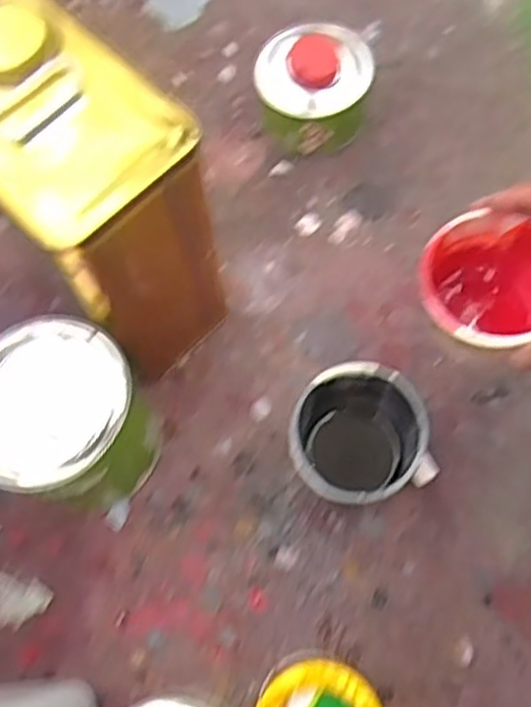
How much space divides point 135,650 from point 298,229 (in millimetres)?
370

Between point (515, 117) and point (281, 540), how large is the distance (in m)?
0.45

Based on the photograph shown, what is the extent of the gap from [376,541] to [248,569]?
0.10m

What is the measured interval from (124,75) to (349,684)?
38.0cm

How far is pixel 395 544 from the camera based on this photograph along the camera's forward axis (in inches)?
22.21

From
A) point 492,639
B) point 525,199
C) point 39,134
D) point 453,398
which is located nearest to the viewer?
point 39,134

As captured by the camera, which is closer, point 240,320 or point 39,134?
point 39,134

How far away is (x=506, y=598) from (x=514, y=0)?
0.58 meters

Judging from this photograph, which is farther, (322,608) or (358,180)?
(358,180)

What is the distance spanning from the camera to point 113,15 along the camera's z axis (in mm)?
750

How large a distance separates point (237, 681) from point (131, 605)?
0.10 m

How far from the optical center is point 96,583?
56.1cm

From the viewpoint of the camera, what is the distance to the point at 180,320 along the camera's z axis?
2.014 ft

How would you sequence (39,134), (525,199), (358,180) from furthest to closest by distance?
(358,180) → (525,199) → (39,134)

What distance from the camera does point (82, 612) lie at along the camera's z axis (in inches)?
21.82

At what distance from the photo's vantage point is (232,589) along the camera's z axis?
562 millimetres

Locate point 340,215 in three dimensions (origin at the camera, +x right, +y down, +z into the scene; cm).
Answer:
(6.8, -12.6, 66.4)

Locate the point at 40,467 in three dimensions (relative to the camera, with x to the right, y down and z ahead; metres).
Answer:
(-0.143, 0.072, 0.471)

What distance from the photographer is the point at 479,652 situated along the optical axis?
53.4cm

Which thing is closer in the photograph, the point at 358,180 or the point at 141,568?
the point at 141,568

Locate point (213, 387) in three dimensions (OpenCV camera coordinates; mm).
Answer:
(-43, 28, 611)

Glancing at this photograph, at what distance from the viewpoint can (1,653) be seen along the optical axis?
55.6 centimetres

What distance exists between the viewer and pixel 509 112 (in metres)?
0.69
